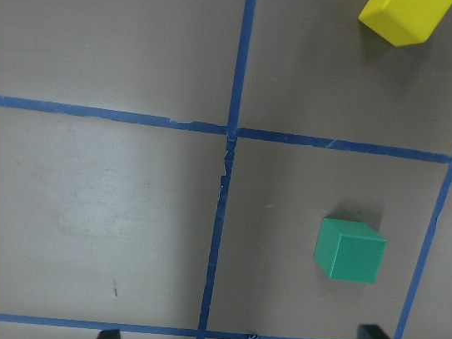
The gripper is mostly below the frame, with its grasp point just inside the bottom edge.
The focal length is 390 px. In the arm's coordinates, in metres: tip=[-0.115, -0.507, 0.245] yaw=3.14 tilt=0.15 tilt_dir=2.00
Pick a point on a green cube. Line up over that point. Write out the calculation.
Green cube: pixel (349, 253)
Going straight down, the gripper lands at: (204, 193)
Gap right in the image ~ 0.139 m
Gap up in the image ~ -0.056 m
Image right, in the arm's axes = (cos(yaw), sin(yaw)) = (cos(3.14), sin(3.14)) = (-1.000, 0.002)
Image up, in the arm's axes = (-sin(yaw), cos(yaw)) = (-0.002, -1.000)
Move = gap right * image right + gap up * image up = 0.139 * (-1.000, 0.002) + (-0.056) * (-0.002, -1.000) = (-0.139, 0.056) m
Target = tip + move = (-0.115, -0.507) + (-0.139, 0.056) = (-0.254, -0.451) m
Distance to move = sqrt((-0.139)**2 + 0.056**2) = 0.150 m
Lined up before moving (within 0.02 m)? 0.150 >= 0.02, so no
